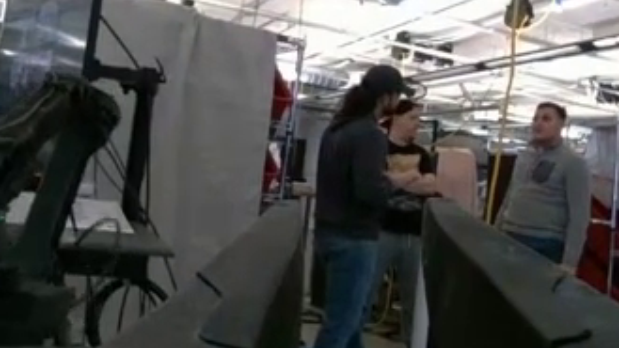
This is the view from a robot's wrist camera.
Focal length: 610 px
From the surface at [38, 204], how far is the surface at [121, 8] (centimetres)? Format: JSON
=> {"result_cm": 172}
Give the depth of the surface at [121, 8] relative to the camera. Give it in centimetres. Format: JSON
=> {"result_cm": 227}
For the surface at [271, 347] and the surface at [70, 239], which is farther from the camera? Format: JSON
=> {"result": "surface at [70, 239]"}
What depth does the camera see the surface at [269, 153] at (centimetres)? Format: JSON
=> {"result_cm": 258}
